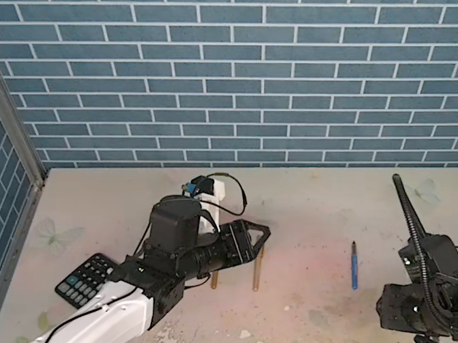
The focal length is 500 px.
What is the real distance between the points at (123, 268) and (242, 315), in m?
0.397
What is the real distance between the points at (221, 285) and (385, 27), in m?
0.604
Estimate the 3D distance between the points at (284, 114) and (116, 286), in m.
0.668
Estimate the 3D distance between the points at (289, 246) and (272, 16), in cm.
47.0
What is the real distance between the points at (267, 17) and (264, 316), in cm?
57.8
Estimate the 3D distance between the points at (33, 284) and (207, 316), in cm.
37.8
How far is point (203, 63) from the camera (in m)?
1.033
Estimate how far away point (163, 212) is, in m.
0.651
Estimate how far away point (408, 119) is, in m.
1.157
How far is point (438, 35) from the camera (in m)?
0.989
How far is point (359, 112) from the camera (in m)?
1.137
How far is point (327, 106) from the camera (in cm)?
111.7
